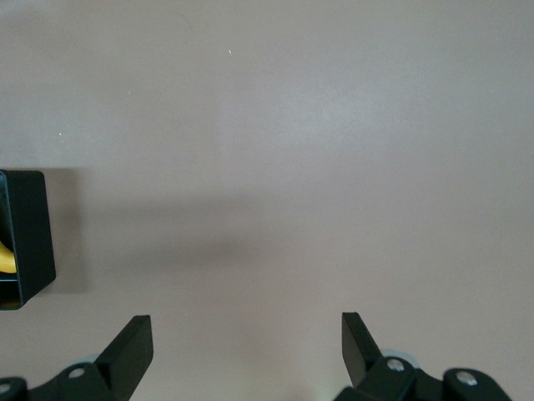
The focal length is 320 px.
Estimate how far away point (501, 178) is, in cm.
60.1
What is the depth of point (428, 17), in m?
0.56
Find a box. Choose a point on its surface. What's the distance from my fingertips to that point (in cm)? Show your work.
Where the fingertips would meet: pixel (247, 319), depth ≈ 16.4 cm
Box: pixel (29, 235), depth ≈ 56.4 cm
Forward = object depth - fingertip depth = 56.4 - 16.4 = 40.0 cm
Right of the fingertips ≈ -41.2 cm
Down from the fingertips ≈ -0.1 cm
Distance = √(forward² + right² + down²) = √(40.0² + (-41.2)² + (-0.1)²) = 57.4 cm
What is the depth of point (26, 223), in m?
0.56
